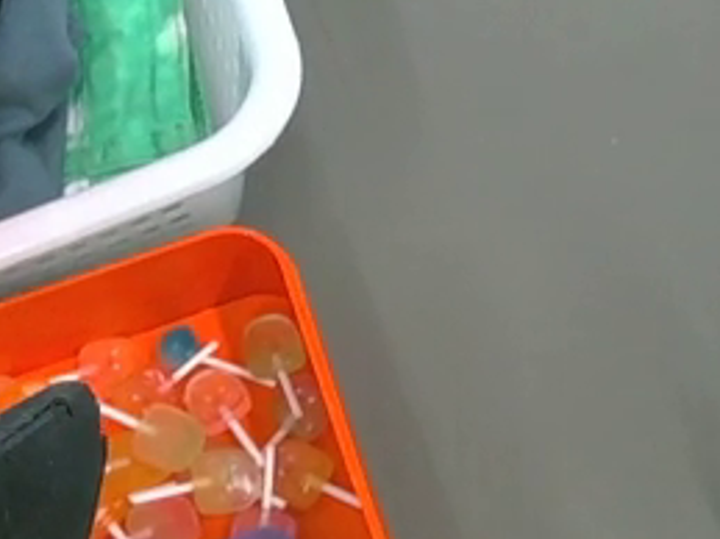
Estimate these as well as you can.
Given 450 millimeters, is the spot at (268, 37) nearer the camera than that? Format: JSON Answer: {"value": true}
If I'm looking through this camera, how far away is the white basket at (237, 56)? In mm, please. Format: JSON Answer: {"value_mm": 339}
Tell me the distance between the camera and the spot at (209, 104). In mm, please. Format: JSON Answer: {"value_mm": 399}
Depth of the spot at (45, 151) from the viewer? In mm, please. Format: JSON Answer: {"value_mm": 372}
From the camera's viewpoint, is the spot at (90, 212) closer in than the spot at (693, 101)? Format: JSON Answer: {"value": true}
